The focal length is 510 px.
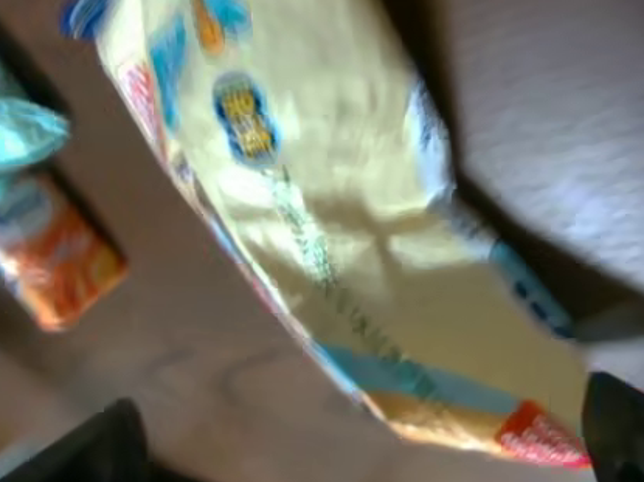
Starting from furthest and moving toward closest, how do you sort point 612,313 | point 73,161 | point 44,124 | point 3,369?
point 3,369 > point 73,161 > point 44,124 > point 612,313

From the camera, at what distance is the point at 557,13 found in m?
0.12

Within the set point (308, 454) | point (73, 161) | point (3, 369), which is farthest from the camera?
point (3, 369)

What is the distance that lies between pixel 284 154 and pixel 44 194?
20.1 centimetres

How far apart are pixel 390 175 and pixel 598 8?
0.06 m

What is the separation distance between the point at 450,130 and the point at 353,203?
0.04 meters

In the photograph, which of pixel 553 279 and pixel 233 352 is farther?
pixel 233 352

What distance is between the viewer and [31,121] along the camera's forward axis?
234 mm

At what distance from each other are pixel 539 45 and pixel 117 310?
0.32 meters

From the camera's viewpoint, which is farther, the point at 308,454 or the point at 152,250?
the point at 308,454

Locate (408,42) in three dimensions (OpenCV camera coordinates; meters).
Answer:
(0.025, -0.057, 0.143)

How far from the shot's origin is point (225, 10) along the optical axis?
0.12m

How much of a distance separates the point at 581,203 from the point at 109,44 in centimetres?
14.3

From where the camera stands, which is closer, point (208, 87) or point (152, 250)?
point (208, 87)

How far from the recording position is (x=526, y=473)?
0.793 feet

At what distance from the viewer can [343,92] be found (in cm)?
11.9

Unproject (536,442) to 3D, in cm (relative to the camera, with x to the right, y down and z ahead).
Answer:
(6.0, 5.7, 13.8)

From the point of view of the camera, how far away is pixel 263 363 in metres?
0.30

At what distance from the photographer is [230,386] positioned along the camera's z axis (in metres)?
0.35

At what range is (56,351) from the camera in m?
0.48

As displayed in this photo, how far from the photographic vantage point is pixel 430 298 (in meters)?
0.14

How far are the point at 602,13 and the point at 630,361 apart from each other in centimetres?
11.9

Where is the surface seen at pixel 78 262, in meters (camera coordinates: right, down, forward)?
(-0.132, 0.012, 0.281)
